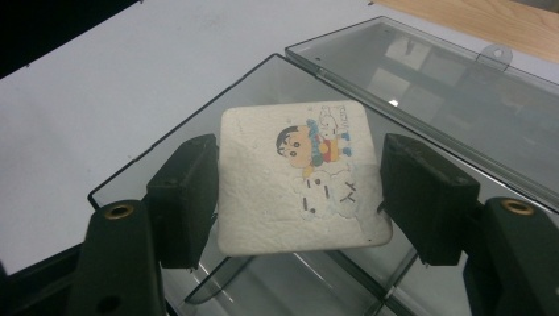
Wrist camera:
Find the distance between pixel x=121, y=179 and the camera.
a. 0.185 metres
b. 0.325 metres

a.

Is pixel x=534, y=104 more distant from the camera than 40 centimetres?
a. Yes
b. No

b.

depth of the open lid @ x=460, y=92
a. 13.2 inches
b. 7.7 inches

b.

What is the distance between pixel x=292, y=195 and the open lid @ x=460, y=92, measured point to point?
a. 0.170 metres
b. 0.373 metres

a.

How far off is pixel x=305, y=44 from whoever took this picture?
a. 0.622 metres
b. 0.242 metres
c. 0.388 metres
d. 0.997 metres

b.

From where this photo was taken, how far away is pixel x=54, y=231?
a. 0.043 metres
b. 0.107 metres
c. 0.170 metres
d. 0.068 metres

c.

